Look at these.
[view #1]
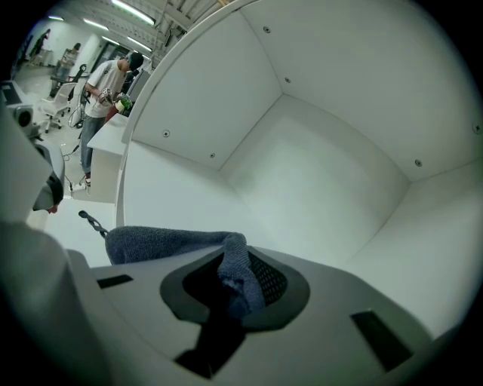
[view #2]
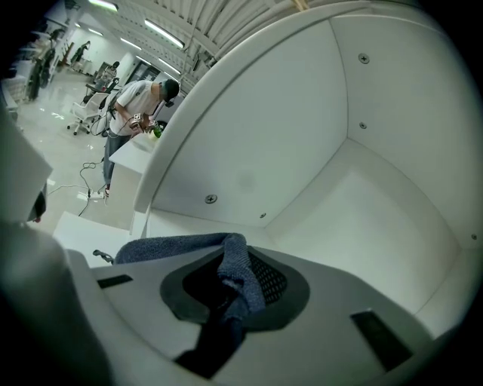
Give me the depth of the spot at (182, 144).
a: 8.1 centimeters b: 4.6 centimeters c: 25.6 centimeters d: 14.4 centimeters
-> a
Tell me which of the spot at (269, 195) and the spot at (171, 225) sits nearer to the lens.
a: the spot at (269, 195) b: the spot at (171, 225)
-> b
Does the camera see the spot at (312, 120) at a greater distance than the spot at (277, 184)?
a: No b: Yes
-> a
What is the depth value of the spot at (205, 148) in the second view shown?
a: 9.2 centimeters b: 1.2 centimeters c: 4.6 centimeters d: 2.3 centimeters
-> a
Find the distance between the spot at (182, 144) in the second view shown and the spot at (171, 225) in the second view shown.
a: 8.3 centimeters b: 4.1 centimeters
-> a
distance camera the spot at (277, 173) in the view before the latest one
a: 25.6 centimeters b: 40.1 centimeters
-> a
